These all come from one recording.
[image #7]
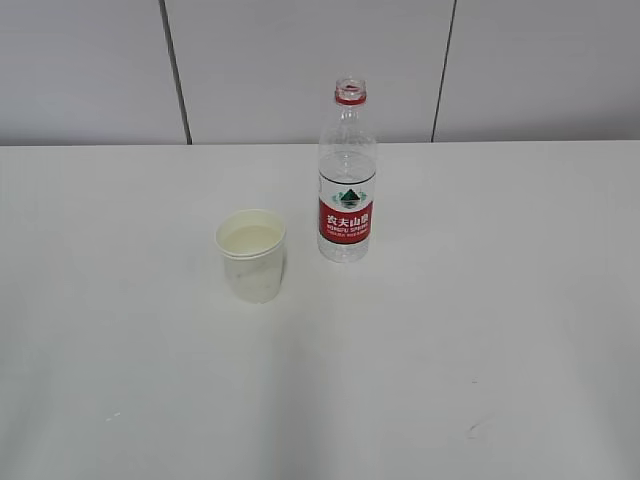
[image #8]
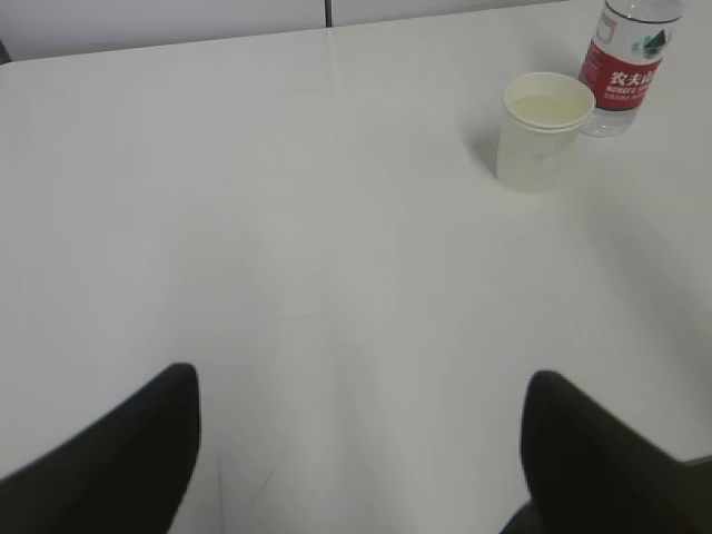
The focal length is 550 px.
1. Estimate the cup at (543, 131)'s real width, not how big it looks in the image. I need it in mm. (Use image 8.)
roughly 57 mm
